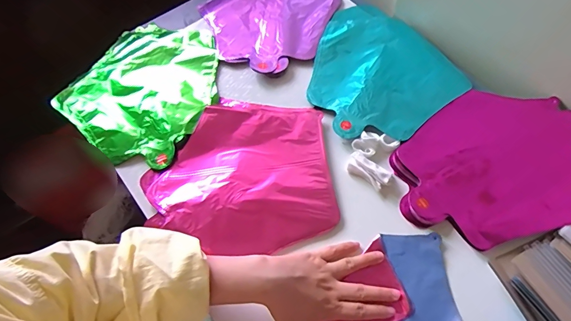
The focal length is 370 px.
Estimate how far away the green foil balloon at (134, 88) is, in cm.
58.0
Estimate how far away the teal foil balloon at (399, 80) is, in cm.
57.4
